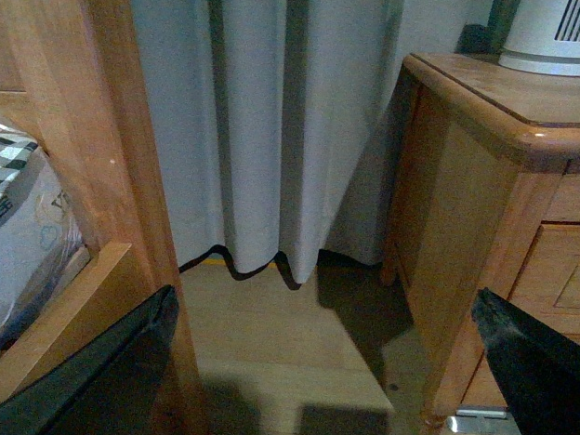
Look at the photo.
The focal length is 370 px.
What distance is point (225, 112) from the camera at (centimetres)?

approx. 69.3 centimetres

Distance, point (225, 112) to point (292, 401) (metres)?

approx. 0.526 metres

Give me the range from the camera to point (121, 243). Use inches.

approx. 13.6 inches

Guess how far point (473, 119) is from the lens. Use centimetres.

approx. 38.2 centimetres

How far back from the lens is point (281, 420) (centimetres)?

approx. 59.4 centimetres

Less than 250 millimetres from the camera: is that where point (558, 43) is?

no

